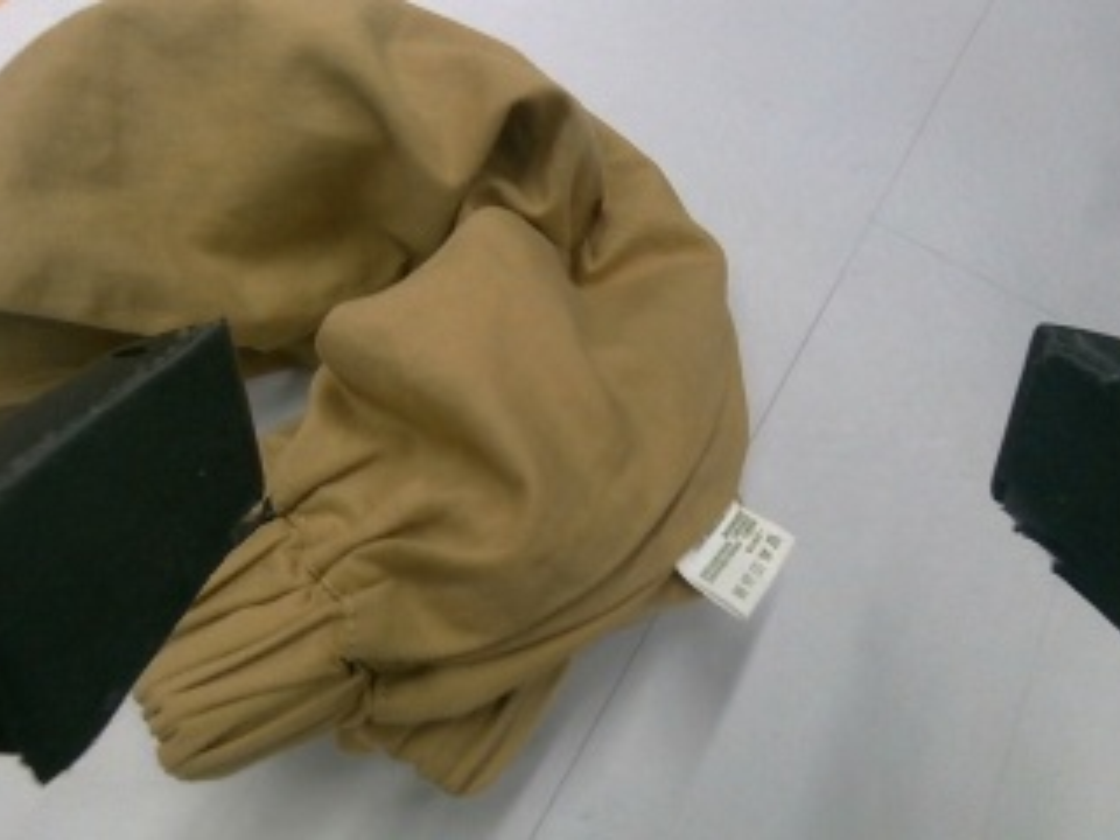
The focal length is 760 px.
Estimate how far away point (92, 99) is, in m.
0.17
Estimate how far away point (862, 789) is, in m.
0.18
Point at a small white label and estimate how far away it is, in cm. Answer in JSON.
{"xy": [736, 561], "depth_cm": 16.2}
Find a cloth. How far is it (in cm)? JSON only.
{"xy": [407, 369], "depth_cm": 14.7}
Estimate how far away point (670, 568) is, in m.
0.15
